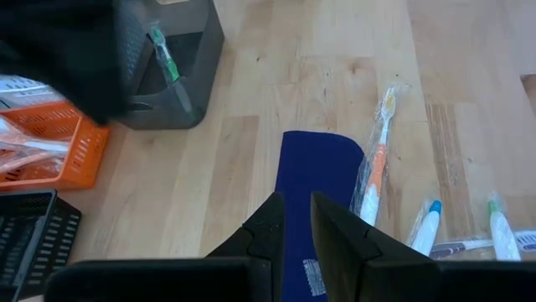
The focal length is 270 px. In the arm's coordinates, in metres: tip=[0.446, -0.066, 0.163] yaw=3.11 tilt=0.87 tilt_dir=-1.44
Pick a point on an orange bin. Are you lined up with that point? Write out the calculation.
Orange bin: pixel (53, 121)
Where the gripper would land if lowered vertically: (315, 259)
Offset right in the image ≈ -0.344 m
Offset up in the image ≈ 0.184 m
Image right, in the arm's axes = (cos(yaw), sin(yaw)) = (cos(3.11), sin(3.11)) = (-1.000, 0.032)
Image up, in the arm's axes = (-sin(yaw), cos(yaw)) = (-0.032, -1.000)
Move = offset right × image right + offset up × image up = -0.344 × (-1.000, 0.032) + 0.184 × (-0.032, -1.000) = (0.338, -0.195) m
Goal = tip + move = (0.446, -0.066) + (0.338, -0.195) = (0.784, -0.261) m
Length of the move = √(0.338² + (-0.195)²) = 0.390 m
Lined up (within 0.02 m)? 0.390 ≥ 0.02, so no
